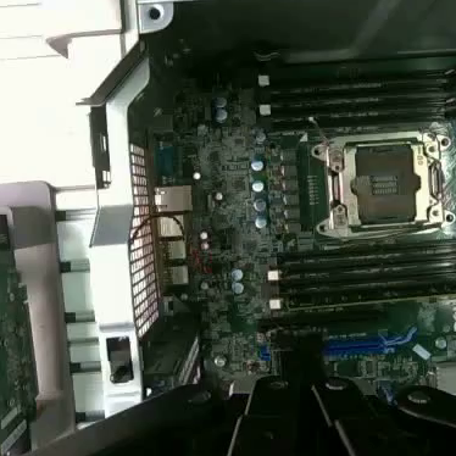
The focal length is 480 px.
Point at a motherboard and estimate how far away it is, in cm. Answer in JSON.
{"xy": [381, 207], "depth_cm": 35.2}
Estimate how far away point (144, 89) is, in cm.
22.0
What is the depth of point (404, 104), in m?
0.351
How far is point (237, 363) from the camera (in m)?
0.358
